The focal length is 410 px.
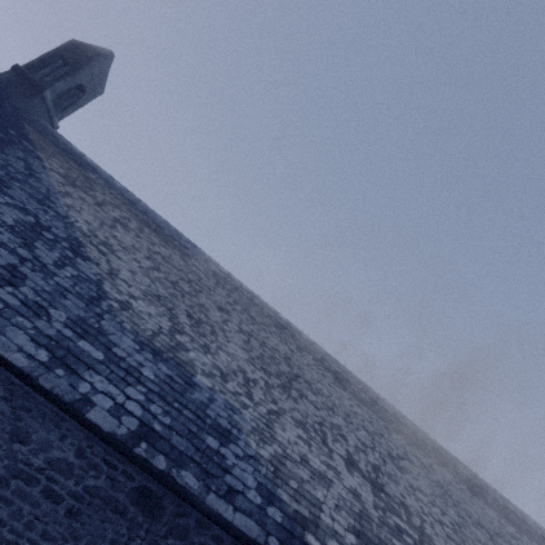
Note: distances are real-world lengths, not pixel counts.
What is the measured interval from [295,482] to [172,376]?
3.50m

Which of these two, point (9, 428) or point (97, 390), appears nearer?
point (9, 428)

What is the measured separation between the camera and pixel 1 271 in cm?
865

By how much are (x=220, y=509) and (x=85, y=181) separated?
37.0 ft

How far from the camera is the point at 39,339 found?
308 inches

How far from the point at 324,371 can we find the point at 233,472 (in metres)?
7.17

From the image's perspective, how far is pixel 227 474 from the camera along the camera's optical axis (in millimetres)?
7734

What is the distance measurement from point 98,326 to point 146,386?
1707 mm

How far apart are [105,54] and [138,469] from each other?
16039mm

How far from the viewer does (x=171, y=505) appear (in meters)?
6.96

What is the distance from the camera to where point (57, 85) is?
52.4ft

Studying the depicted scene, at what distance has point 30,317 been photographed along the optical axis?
811 cm

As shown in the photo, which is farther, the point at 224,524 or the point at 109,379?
the point at 109,379

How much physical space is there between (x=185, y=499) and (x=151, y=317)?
183 inches

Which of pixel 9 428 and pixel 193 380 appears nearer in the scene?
pixel 9 428

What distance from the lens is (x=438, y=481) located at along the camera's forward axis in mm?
13202

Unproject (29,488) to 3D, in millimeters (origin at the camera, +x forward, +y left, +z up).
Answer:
(6641, 3720, -3384)

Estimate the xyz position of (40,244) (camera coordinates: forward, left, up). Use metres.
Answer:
(10.09, 5.16, 0.56)

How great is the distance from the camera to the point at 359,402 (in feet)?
46.9

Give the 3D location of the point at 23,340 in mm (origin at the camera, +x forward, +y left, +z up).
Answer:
(7584, 4216, -1217)

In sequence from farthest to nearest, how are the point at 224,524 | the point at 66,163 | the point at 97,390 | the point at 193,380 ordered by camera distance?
the point at 66,163 → the point at 193,380 → the point at 97,390 → the point at 224,524

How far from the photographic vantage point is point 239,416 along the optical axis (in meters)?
9.30

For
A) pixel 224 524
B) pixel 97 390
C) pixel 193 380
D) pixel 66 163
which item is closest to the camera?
pixel 224 524
